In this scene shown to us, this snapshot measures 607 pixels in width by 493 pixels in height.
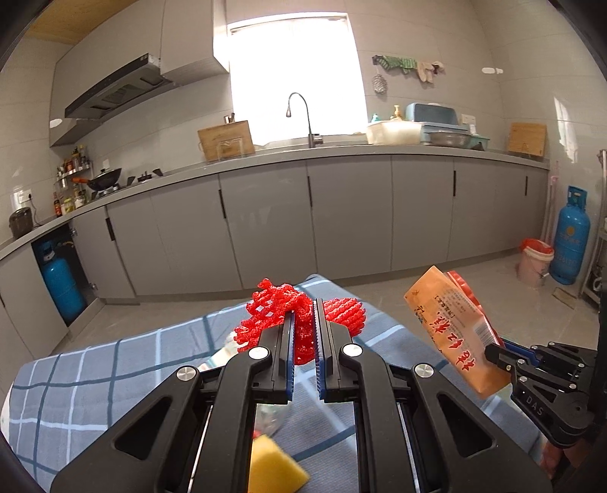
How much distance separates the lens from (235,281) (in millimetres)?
1289

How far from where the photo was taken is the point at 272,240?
1.20 m

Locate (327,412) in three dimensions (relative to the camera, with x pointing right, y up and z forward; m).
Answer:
(0.033, -0.199, 0.233)

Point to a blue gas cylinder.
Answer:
(571, 231)

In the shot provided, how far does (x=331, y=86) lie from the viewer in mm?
1374

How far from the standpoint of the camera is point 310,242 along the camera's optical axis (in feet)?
3.98

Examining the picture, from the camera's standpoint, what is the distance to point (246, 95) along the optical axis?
137.5 cm

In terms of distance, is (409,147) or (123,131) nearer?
(409,147)

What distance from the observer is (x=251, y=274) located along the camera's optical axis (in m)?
1.27

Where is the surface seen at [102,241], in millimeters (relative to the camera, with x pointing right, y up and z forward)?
(-1310, 52, 1141)

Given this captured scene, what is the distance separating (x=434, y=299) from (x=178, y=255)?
4.294 feet

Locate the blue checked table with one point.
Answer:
(95, 368)

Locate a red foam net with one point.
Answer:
[277, 303]

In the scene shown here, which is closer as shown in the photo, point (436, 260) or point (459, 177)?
point (459, 177)

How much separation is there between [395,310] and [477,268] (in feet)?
2.54

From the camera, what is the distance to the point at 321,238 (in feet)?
3.96

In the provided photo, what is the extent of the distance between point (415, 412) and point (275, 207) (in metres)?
1.12

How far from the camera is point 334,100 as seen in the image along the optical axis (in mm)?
1414

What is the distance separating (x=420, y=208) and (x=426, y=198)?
6.3 centimetres

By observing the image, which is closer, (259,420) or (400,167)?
(259,420)
